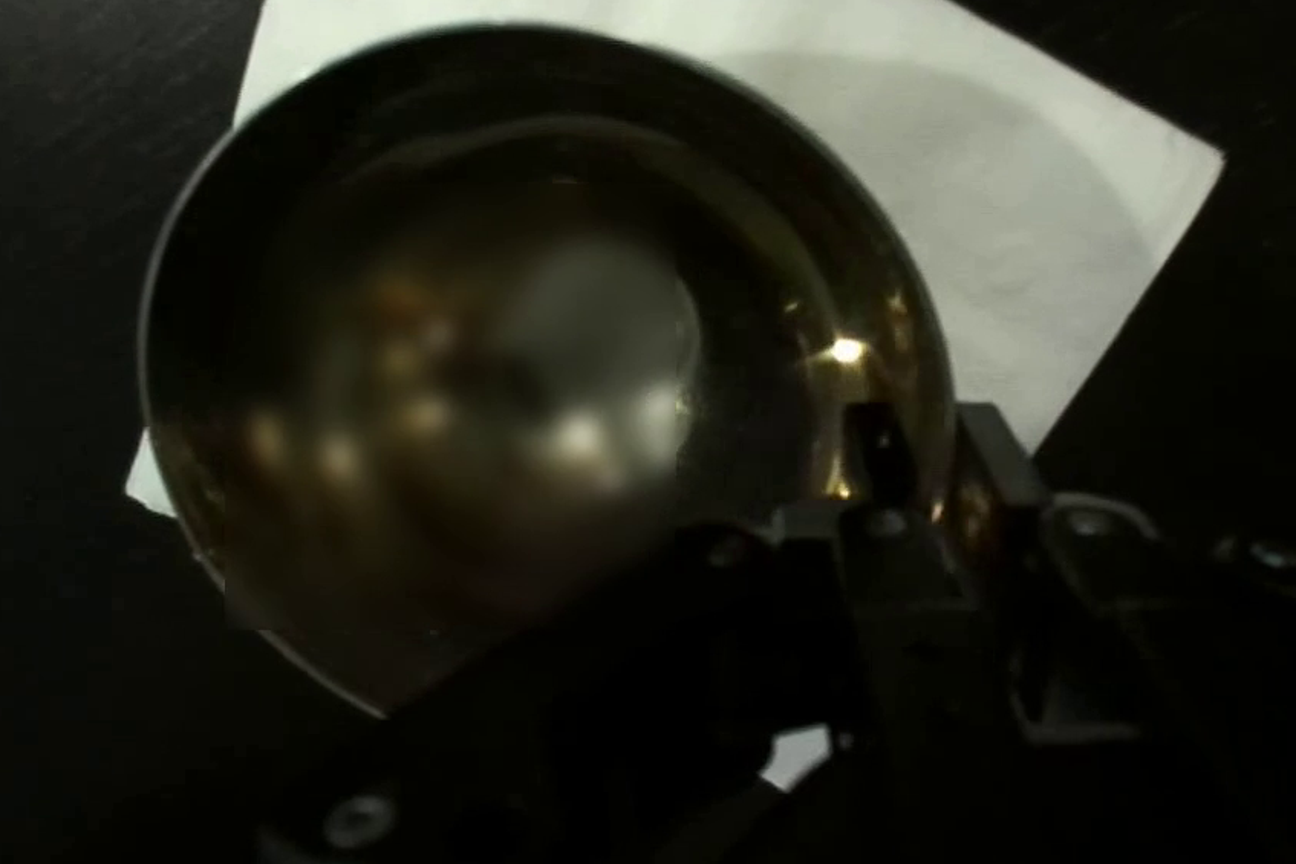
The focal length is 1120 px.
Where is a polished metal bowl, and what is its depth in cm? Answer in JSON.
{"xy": [533, 298], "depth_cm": 19.0}
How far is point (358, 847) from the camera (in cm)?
8.1
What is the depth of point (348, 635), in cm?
17.6
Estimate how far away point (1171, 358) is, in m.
0.216
